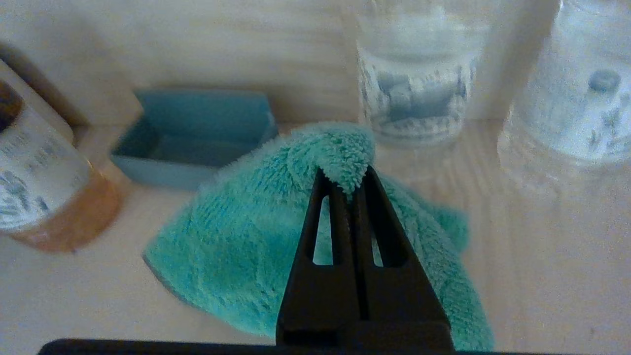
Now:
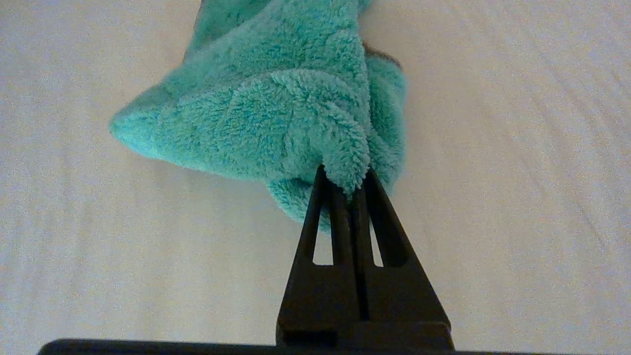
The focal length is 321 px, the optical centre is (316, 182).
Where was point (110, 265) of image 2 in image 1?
out of view
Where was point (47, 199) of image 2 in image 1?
out of view
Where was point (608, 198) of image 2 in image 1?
out of view
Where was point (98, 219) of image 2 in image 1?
out of view
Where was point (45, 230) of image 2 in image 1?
out of view
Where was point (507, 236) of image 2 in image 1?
out of view
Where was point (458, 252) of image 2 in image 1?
out of view
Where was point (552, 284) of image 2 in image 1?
out of view
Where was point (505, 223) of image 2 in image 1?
out of view
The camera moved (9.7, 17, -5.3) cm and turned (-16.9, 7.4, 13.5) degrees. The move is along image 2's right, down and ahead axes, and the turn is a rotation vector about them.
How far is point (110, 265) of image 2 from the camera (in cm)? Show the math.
Same point in image 1: out of view, so can't triangulate
Depth ~ 16.4 cm
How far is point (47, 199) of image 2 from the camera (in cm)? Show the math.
Same point in image 1: out of view, so can't triangulate
Depth ~ 18.3 cm
